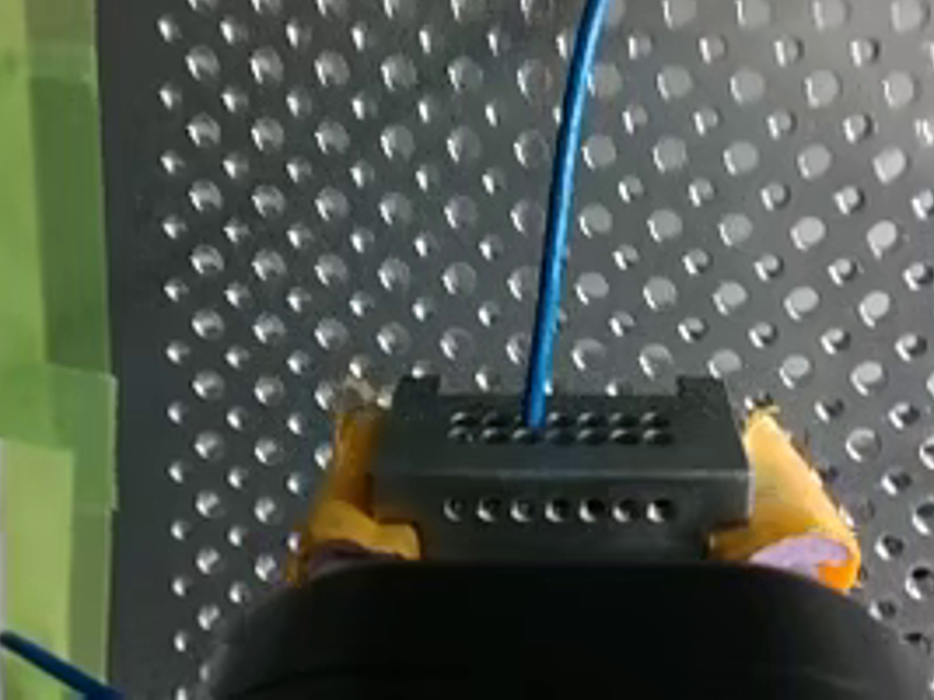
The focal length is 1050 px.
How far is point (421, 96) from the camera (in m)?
0.305
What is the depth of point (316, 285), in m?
0.321
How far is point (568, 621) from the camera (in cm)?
8.0
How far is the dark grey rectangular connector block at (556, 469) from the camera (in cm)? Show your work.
True size ≈ 4.1 cm
Edges: (372, 469), (746, 469)
Apparent size = 746 − 372 = 374 px
Depth = focal length × true size ÷ apparent size = 1050 × 4.1 ÷ 374 = 11.5 cm
